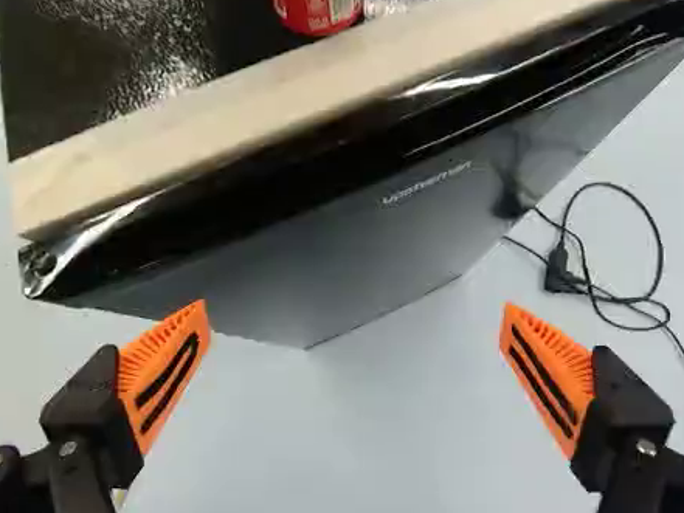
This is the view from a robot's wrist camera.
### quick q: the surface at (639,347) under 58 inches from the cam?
yep

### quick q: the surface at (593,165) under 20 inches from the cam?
nope

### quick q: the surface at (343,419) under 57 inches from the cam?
yep

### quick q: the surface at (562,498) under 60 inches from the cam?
yep

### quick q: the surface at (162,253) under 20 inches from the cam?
yep

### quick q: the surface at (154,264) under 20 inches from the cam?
yep

